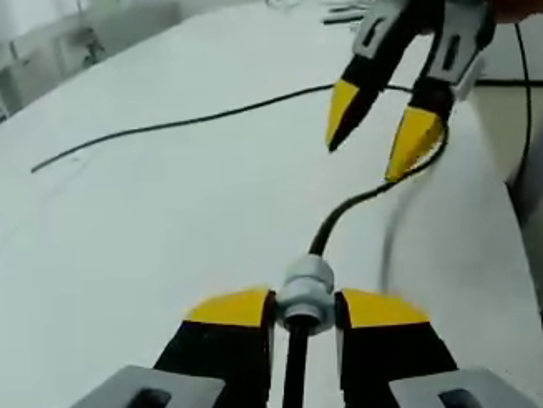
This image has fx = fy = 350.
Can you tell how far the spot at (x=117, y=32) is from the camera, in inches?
About 54.8 inches.
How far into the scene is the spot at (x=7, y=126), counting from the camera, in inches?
Depth: 31.3 inches.
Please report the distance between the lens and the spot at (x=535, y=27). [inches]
About 64.3 inches.
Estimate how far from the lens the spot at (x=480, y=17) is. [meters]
I'd say 0.171 meters.
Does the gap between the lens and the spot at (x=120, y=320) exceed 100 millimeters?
yes
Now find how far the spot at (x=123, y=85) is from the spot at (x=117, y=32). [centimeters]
My estimate is 81.0 centimeters.
